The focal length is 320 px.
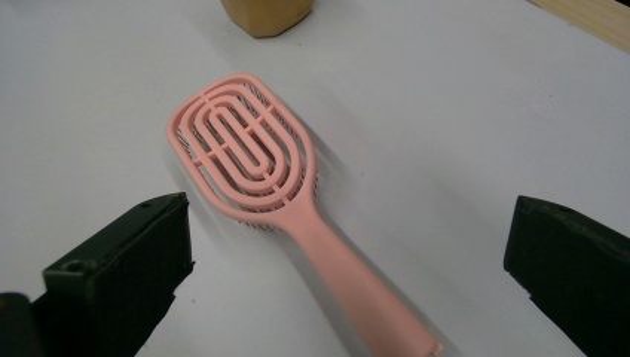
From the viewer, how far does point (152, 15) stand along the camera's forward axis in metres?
0.321

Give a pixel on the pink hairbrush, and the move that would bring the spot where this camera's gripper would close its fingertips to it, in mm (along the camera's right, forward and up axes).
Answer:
(245, 152), offset (-52, 93, 23)

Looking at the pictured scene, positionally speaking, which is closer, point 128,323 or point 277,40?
point 128,323

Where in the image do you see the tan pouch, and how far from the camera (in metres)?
(268, 17), 0.275 metres

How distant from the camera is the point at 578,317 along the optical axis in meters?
0.070

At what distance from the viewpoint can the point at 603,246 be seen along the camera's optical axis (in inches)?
2.50

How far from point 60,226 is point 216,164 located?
122 millimetres

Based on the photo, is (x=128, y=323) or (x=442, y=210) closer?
(x=128, y=323)

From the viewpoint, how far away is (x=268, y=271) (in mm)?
197

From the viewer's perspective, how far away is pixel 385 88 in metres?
0.257

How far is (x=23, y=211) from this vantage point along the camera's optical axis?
22.8 cm

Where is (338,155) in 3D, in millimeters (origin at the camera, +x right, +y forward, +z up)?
(17, 232, 16)

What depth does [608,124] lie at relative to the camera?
228mm

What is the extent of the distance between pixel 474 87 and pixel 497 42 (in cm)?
5.9

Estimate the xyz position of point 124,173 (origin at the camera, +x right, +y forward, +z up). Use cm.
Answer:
(-14.0, 23.7, 0.4)

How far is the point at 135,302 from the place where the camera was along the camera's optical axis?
67 mm

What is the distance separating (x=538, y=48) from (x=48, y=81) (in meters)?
0.427

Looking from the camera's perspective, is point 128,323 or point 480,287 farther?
point 480,287

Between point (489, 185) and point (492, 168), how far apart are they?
1.3cm
